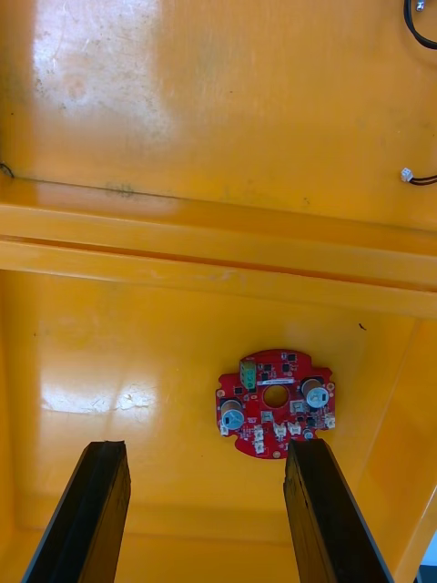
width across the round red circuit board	9.2 centimeters.
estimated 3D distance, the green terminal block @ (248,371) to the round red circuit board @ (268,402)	3.6 centimeters.
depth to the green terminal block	26.2 centimeters.
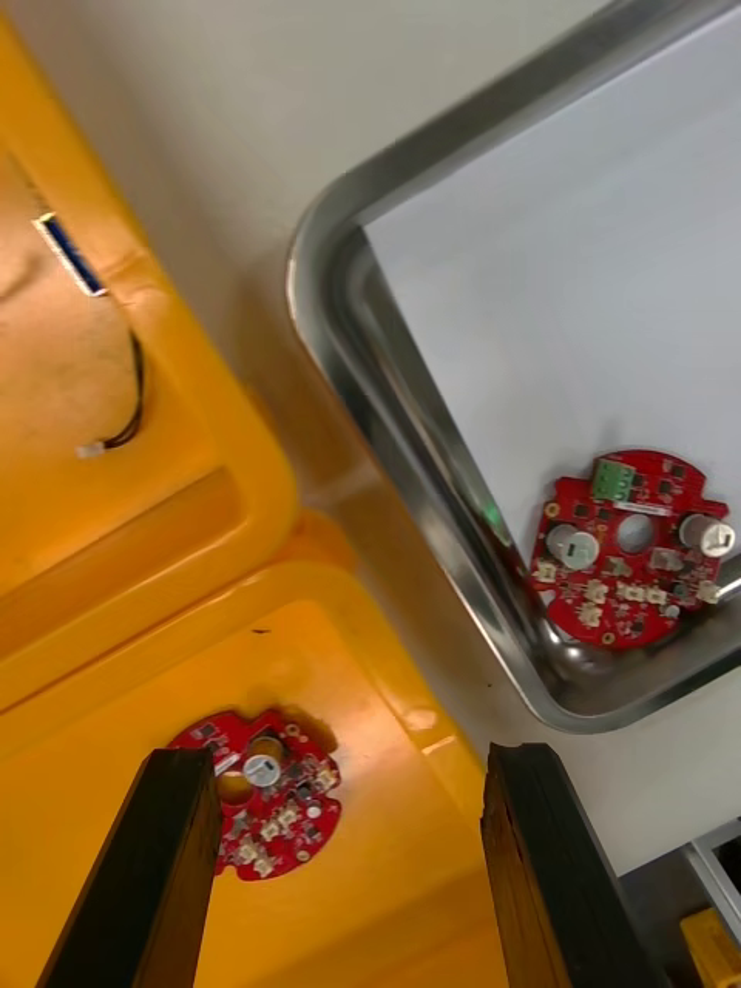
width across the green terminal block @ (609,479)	1.5 centimeters.
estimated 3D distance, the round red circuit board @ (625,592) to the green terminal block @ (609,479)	5.4 centimeters.
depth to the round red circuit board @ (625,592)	26.9 centimeters.
